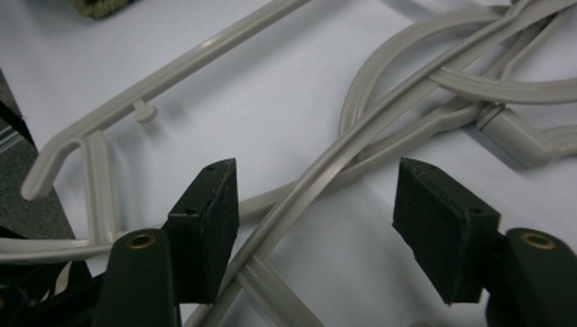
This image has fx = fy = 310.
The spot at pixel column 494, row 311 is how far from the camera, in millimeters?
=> 65
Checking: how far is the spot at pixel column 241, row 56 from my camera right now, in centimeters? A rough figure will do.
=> 16
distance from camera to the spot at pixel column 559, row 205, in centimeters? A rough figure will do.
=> 11
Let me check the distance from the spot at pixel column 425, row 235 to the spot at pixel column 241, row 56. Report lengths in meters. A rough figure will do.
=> 0.13
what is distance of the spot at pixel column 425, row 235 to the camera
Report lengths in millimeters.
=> 80
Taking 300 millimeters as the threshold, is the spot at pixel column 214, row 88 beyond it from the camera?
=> no
